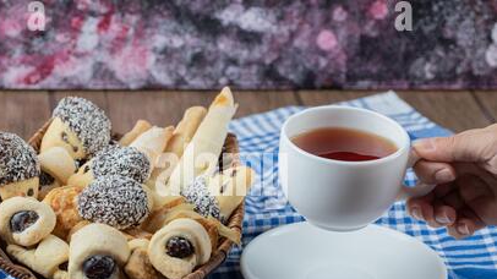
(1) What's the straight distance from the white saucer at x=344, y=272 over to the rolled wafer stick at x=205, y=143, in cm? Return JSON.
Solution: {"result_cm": 15.8}
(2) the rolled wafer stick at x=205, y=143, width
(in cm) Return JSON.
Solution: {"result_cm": 2.6}
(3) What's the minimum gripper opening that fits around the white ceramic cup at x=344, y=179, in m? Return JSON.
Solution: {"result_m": 0.091}
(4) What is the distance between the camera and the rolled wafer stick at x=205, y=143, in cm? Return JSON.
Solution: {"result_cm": 117.5}
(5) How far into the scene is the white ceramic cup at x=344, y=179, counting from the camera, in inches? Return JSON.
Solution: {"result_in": 41.0}
